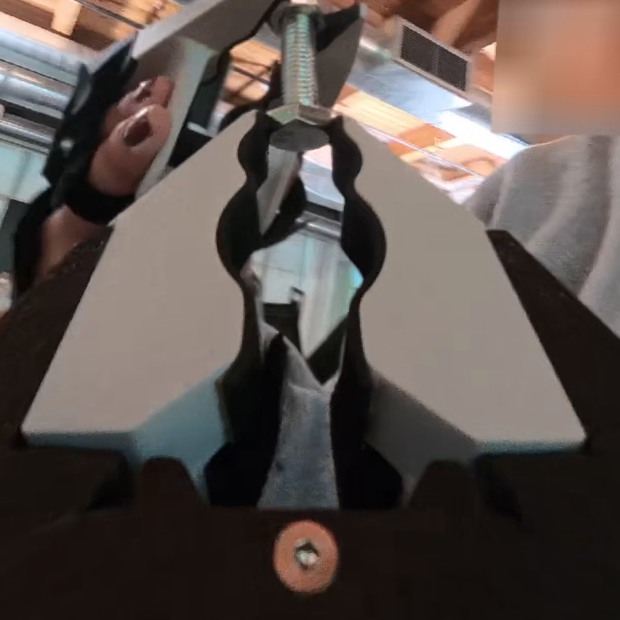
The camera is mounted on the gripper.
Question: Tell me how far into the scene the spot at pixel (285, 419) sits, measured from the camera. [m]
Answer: 0.255 m

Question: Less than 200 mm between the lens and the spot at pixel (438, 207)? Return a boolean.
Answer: true

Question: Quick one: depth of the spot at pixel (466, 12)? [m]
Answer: 3.555 m

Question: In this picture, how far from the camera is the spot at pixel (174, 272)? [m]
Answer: 0.086 m

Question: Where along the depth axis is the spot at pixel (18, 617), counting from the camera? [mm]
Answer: 53 mm

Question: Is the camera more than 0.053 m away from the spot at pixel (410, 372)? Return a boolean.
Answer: true

